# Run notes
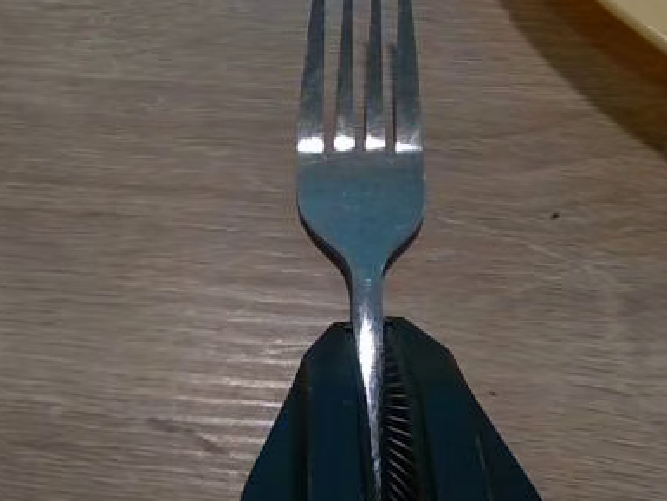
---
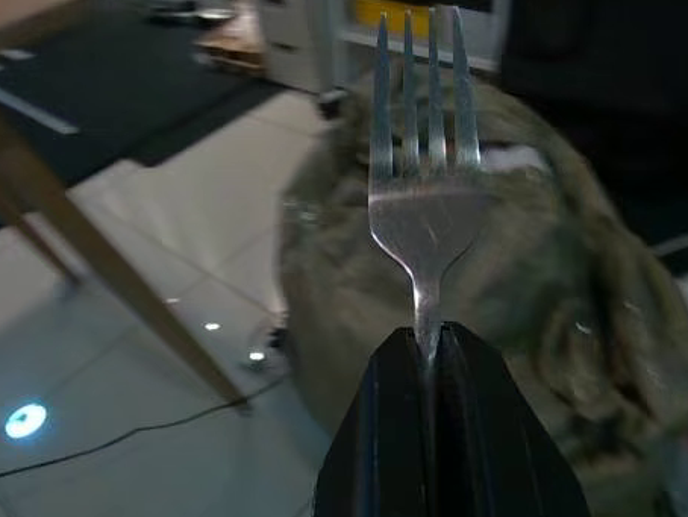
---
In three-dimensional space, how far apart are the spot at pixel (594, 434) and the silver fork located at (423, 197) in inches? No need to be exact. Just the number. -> 22
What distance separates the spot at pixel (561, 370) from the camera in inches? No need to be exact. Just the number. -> 25
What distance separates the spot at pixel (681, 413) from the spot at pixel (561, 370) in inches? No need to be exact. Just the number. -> 4
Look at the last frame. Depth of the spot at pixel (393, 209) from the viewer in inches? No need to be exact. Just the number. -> 5
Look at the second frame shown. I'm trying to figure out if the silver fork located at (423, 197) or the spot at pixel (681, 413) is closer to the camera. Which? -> silver fork located at (423, 197)
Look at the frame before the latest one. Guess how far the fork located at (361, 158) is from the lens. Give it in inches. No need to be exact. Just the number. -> 5
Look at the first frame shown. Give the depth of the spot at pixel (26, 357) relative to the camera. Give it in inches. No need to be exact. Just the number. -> 4
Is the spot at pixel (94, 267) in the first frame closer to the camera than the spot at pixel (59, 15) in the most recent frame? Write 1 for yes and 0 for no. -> 1
